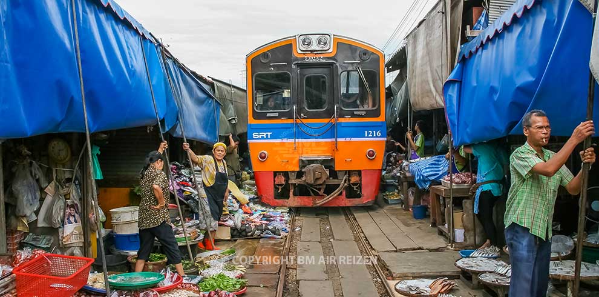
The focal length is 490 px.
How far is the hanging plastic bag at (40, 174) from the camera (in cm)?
498.8
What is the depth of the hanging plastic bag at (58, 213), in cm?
507.0
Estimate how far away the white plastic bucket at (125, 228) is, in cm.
612.5
